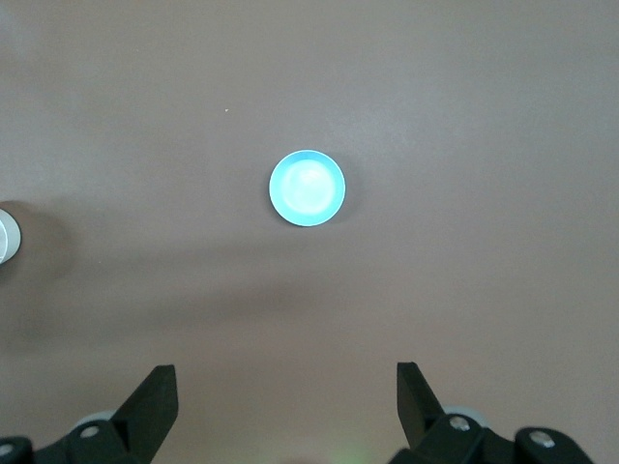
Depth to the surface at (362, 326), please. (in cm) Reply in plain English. It's 66.9cm away.
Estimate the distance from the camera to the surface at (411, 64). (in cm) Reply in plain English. The camera is 60.7cm from the surface at (411, 64).
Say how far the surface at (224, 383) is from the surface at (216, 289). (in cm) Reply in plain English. 17.9cm
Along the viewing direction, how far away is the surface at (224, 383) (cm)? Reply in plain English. The depth is 68.8cm.
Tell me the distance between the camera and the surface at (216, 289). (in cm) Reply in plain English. Around 66.4cm.
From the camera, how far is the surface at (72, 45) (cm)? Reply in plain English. That's 60.9cm.
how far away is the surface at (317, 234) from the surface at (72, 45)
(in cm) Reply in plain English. Around 51.1cm.
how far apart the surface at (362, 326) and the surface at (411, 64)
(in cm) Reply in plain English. Roughly 45.2cm.
